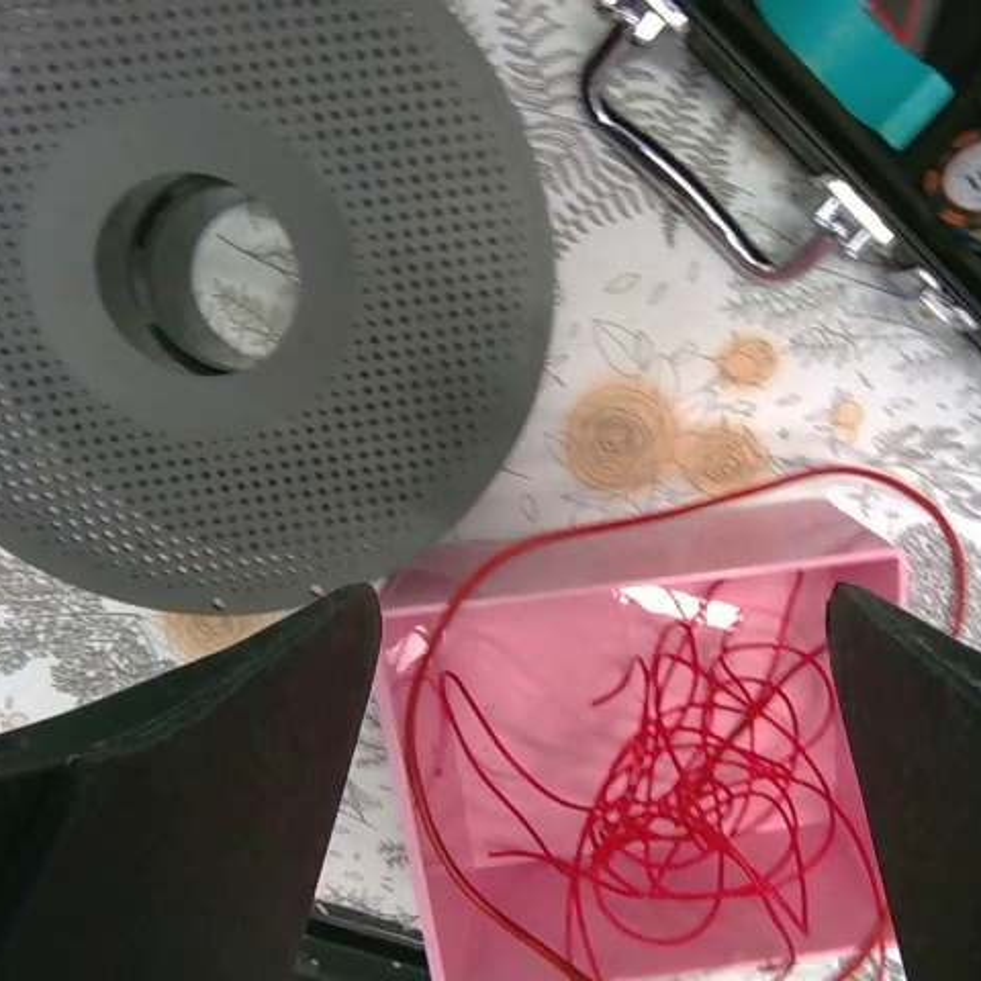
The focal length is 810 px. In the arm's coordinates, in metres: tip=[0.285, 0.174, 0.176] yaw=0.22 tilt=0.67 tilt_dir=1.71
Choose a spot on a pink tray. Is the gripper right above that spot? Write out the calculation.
Pink tray: at (552, 632)
Going straight down, the gripper lands at: (581, 464)
Gap right in the picture ~ -0.012 m
Gap up in the picture ~ -0.066 m
Picture right, in the arm's axes = (cos(yaw), sin(yaw)) = (cos(0.22), sin(0.22)) = (0.976, 0.218)
Picture up, in the arm's axes = (-sin(yaw), cos(yaw)) = (-0.218, 0.976)
Move = gap right * picture right + gap up * picture up = -0.012 * (0.976, 0.218) + (-0.066) * (-0.218, 0.976) = (0.003, -0.067) m
Goal = tip + move = (0.285, 0.174) + (0.003, -0.067) = (0.288, 0.107) m
Distance to move = sqrt(0.003**2 + (-0.067)**2) = 0.067 m
Lined up (within 0.02 m)? 0.067 >= 0.02, so no
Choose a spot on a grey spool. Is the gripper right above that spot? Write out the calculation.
Grey spool: at (166, 475)
Going straight down, the gripper lands at: (581, 464)
Gap right in the picture ~ -0.122 m
Gap up in the picture ~ 0.009 m
Picture right, in the arm's axes = (cos(yaw), sin(yaw)) = (cos(0.22), sin(0.22)) = (0.976, 0.218)
Picture up, in the arm's axes = (-sin(yaw), cos(yaw)) = (-0.218, 0.976)
Move = gap right * picture right + gap up * picture up = -0.122 * (0.976, 0.218) + 0.009 * (-0.218, 0.976) = (-0.121, -0.018) m
Goal = tip + move = (0.285, 0.174) + (-0.121, -0.018) = (0.164, 0.156) m
Distance to move = sqrt((-0.121)**2 + (-0.018)**2) = 0.122 m
Lined up (within 0.02 m)? 0.122 >= 0.02, so no
